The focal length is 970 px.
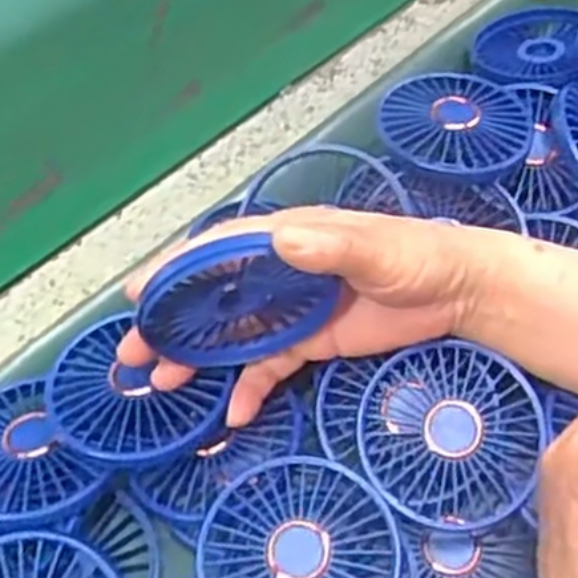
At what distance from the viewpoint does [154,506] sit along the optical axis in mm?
470

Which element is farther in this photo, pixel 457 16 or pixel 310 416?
pixel 457 16

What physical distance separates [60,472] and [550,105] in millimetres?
335

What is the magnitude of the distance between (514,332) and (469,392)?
0.038 m

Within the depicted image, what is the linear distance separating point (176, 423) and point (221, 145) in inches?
7.69

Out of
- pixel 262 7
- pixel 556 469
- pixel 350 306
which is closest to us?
pixel 556 469

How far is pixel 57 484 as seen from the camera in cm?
45.8

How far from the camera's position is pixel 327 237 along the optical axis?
1.290 ft

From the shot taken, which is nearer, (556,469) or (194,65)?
(556,469)

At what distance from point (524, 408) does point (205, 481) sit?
0.515 feet

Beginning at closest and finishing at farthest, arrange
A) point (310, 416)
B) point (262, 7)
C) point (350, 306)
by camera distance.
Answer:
point (350, 306), point (310, 416), point (262, 7)

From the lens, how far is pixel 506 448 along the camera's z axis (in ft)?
1.503

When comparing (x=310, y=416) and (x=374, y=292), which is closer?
(x=374, y=292)

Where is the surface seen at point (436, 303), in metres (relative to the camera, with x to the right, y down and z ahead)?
(0.068, 0.007, 0.448)

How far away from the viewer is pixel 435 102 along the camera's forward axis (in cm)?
53.1

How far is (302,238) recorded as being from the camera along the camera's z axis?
385 millimetres

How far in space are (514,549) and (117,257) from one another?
0.261 meters

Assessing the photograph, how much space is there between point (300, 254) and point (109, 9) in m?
0.373

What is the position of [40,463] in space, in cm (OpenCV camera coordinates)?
(-11.4, 8.0, 46.2)

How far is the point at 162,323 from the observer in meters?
0.429

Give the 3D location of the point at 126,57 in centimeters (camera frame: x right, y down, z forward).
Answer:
(-11.2, -16.1, 66.9)

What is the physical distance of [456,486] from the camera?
1.496 feet

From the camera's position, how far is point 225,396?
46.3cm
